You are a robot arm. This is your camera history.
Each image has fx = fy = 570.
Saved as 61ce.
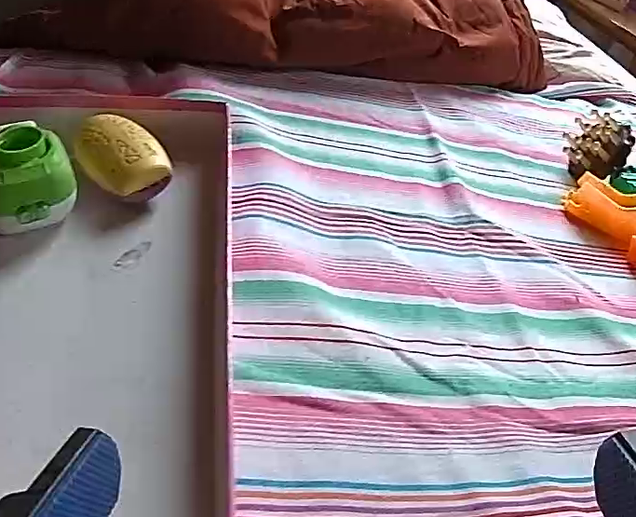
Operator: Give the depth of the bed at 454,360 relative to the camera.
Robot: 258 mm or so.
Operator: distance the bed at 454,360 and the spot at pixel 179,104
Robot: 218 mm or so.
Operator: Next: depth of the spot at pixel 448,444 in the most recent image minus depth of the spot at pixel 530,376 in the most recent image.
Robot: Approximately -40 mm.
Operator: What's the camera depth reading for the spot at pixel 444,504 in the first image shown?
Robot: Roughly 197 mm.
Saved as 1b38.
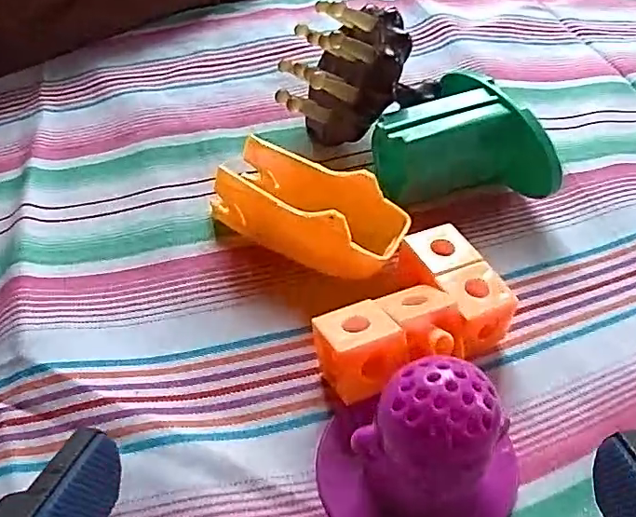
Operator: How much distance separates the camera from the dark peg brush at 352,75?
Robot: Roughly 213 mm.
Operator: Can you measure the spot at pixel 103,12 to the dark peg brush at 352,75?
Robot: Straight line: 172 mm.
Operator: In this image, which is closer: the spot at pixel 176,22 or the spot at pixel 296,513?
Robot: The spot at pixel 296,513.
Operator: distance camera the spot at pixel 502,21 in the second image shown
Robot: The spot at pixel 502,21 in the second image shown sits about 321 mm away.
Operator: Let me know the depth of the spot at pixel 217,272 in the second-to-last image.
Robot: Somewhere near 258 mm.
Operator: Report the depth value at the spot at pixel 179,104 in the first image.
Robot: I'd say 334 mm.
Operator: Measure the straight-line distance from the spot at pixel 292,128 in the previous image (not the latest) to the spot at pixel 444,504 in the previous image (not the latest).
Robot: ~279 mm
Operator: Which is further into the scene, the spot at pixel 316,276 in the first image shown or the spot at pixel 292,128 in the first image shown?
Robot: The spot at pixel 292,128 in the first image shown is further.
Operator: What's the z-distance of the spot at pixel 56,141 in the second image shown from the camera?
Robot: The spot at pixel 56,141 in the second image shown sits about 241 mm away.
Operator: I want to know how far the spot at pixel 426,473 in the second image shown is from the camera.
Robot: The depth is 122 mm.
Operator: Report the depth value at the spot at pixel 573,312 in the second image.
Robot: I'd estimate 187 mm.
